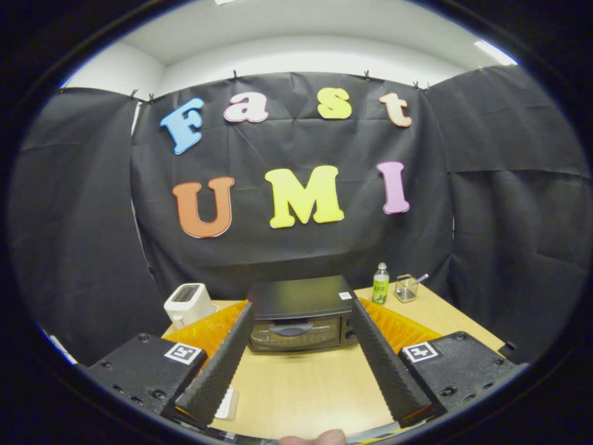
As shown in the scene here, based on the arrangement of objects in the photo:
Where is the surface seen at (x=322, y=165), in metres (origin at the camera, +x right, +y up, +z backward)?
(0.126, 0.328, -0.953)

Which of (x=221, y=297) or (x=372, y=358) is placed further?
(x=221, y=297)

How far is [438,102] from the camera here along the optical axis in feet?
2.594

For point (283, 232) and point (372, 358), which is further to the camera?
point (283, 232)

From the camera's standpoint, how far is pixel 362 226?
98.2cm

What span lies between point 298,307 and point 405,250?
32.07 inches

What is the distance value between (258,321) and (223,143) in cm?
92.5

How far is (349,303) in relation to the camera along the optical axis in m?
0.487

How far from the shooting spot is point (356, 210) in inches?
38.33

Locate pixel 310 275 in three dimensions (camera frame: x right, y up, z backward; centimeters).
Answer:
(6.9, -31.2, -97.9)

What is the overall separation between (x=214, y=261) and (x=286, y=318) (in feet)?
2.079

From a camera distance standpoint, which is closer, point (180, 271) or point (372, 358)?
point (372, 358)

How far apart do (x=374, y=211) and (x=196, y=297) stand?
0.930 m

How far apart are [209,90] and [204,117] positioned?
246 millimetres

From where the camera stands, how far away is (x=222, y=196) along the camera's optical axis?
0.926 meters

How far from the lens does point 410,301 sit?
2.265 ft

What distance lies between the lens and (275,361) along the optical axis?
0.447 meters

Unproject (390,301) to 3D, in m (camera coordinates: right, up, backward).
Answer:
(0.405, -0.394, -0.727)

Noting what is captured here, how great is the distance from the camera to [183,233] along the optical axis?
91.8 cm

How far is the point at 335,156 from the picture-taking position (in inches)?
37.41

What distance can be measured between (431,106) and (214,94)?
1401 millimetres
